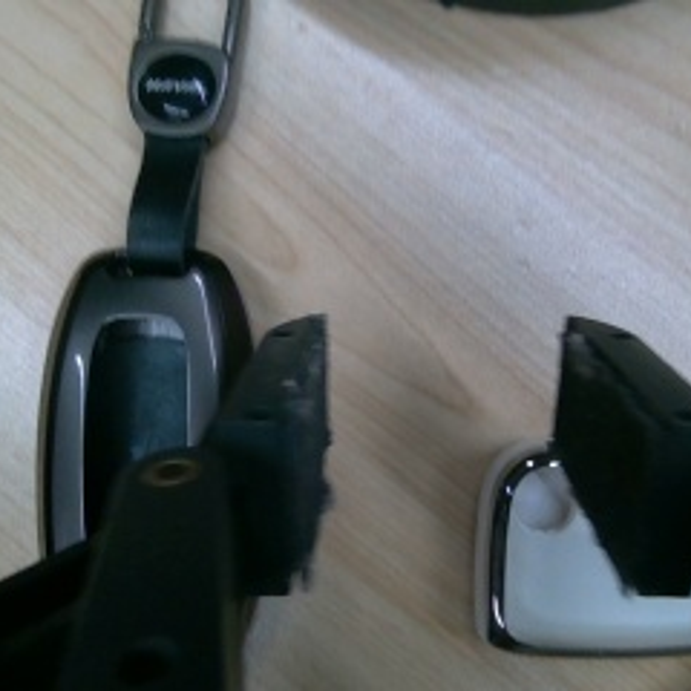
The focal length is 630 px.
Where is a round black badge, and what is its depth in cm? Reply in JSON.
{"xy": [177, 90], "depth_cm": 12.6}
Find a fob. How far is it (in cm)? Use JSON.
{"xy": [557, 608], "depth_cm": 12.5}
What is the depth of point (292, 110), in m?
0.136
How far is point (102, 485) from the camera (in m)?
0.118
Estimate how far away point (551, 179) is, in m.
0.138
